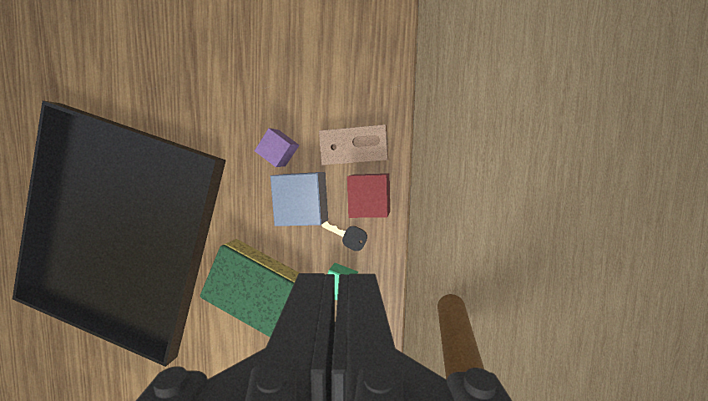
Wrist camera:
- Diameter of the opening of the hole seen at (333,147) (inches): 0.3
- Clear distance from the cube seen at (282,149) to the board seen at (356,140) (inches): 1.1
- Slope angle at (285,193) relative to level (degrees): 0
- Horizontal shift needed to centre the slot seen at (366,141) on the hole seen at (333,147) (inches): 1.5
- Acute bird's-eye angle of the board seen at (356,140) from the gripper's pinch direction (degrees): 5
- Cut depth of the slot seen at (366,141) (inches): 0.3
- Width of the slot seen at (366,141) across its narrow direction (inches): 0.4
